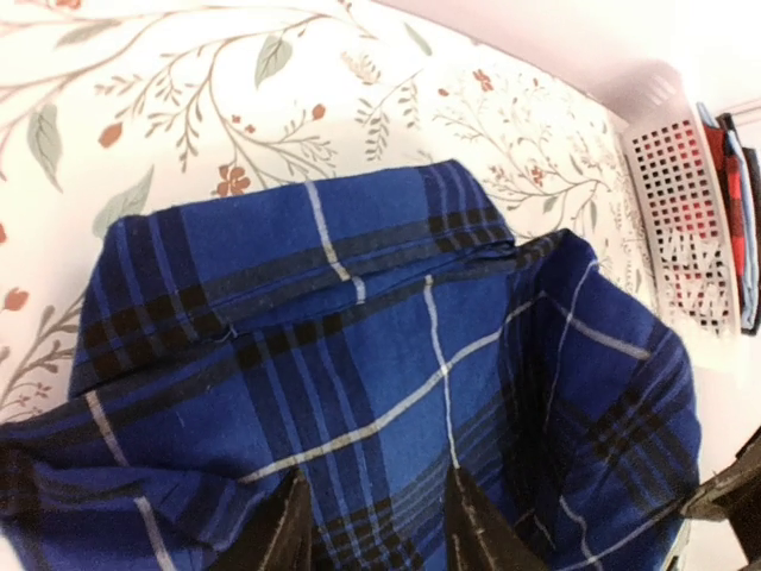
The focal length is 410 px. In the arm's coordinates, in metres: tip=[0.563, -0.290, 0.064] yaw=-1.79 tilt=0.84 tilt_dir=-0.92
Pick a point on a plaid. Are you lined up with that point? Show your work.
Plaid: at (358, 330)
Going straight down, the gripper lands at: (313, 454)
Offset right in the picture: about 0.015 m
Offset up in the picture: about 0.041 m
Picture right, in the arm's axes = (cos(yaw), sin(yaw)) = (cos(-1.79), sin(-1.79)) = (-0.217, -0.976)
Picture up, in the arm's axes = (-sin(yaw), cos(yaw)) = (0.976, -0.217)
Move = offset right * picture right + offset up * picture up = 0.015 * (-0.217, -0.976) + 0.041 * (0.976, -0.217) = (0.037, -0.024) m
Target = tip + move = (0.563, -0.290) + (0.037, -0.024) = (0.600, -0.314) m
Distance to move = sqrt(0.037^2 + (-0.024)^2) = 0.044 m
Lined up (within 0.02 m)? 0.044 >= 0.02, so no
